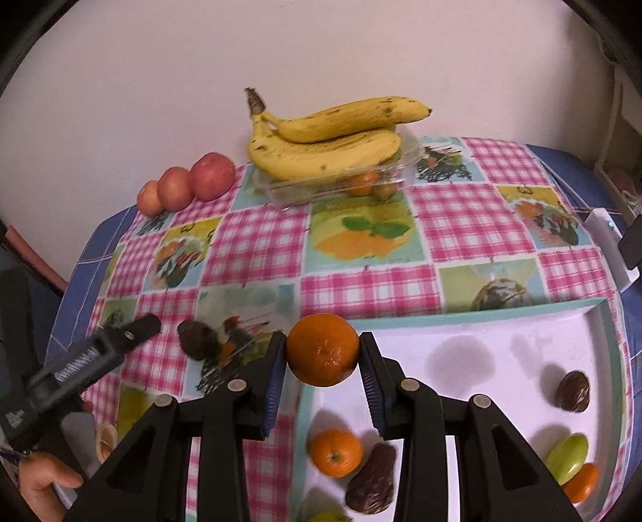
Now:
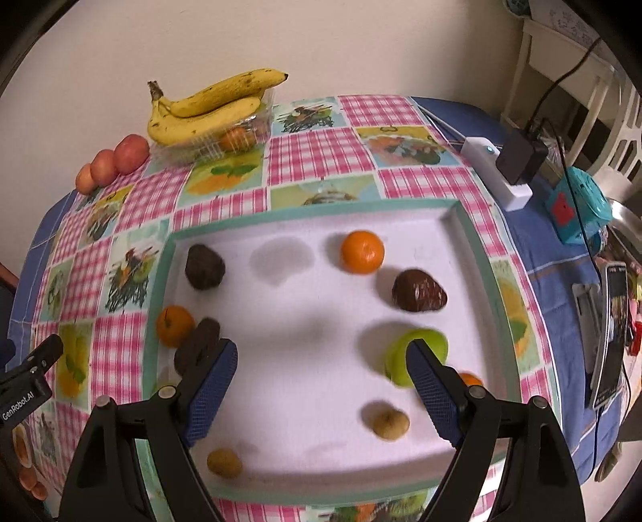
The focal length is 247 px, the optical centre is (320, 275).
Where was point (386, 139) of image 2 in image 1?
[528, 205]
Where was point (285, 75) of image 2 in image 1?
[429, 111]
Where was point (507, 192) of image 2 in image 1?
[625, 276]
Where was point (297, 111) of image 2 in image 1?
[425, 151]
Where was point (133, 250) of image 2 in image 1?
[236, 318]
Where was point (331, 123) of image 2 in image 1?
[469, 176]
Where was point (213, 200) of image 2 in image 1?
[362, 272]
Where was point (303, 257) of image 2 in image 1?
[485, 365]
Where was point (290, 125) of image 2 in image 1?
[425, 171]
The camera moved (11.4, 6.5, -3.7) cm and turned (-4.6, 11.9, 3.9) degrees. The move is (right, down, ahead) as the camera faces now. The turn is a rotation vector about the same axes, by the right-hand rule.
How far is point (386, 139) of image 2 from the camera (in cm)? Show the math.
Match in image 1: (528, 205)
Lens distortion: too large to triangulate
Estimated depth ~ 29.2 cm
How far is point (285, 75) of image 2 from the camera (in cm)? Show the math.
Match in image 1: (429, 111)
Lens distortion: too large to triangulate
Estimated depth ~ 25.6 cm
